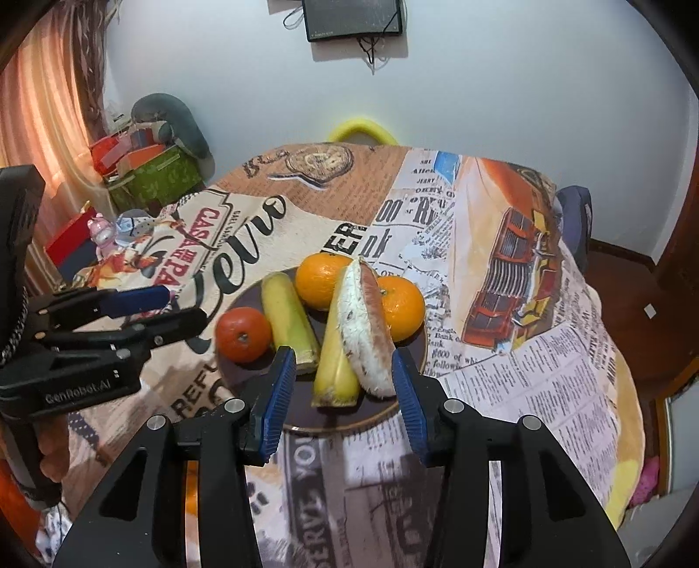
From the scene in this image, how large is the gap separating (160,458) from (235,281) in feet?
0.970

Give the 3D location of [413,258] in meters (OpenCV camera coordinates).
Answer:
(0.088, -0.038, 0.322)

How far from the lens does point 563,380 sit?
18.0cm

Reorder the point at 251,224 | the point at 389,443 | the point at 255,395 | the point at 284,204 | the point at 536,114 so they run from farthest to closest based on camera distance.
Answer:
the point at 536,114
the point at 284,204
the point at 251,224
the point at 389,443
the point at 255,395

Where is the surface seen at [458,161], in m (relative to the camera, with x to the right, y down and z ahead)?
(0.216, -0.237, 0.426)

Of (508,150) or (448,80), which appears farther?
(508,150)

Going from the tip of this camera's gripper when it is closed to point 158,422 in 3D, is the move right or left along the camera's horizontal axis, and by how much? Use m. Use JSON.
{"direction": "left", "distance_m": 0.055}

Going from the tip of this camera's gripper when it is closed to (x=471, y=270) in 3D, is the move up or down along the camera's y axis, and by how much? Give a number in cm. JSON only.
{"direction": "up", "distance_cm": 5.9}

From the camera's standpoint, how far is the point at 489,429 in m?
0.065

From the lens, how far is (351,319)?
0.169 m

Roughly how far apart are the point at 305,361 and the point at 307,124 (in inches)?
49.77

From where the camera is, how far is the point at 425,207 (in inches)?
14.54

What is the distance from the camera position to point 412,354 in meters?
0.225

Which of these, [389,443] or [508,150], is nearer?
[389,443]

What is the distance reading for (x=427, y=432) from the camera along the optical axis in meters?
0.069

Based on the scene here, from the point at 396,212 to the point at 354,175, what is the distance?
0.131m

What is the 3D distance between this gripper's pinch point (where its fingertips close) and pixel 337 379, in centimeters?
5.3

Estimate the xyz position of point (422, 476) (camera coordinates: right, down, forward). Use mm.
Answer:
(60, 138, 158)

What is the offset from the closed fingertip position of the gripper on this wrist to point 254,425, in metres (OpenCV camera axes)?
(-0.026, 0.002, -0.062)

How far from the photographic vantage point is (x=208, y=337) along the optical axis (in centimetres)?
26.1

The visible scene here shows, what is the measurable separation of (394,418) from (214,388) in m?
0.163

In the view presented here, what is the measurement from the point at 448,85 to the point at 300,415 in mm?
1247

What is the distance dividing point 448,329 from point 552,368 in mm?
119

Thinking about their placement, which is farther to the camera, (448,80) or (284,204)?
(448,80)

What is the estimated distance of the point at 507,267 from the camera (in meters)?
0.288

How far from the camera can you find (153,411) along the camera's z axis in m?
0.201

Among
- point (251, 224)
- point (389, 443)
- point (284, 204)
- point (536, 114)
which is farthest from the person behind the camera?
point (536, 114)
